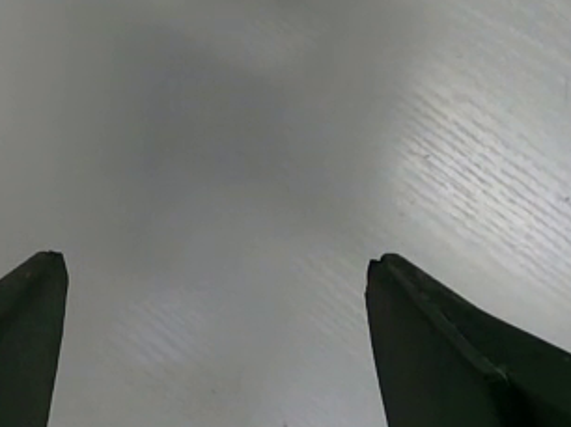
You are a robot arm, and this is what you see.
point x=411, y=90 z-depth: 9.8 inches.
point x=420, y=15 z-depth: 9.6 inches.
point x=30, y=278 z-depth: 4.9 inches.
point x=305, y=77 z-depth: 9.9 inches.
point x=422, y=206 z-depth: 10.2 inches.
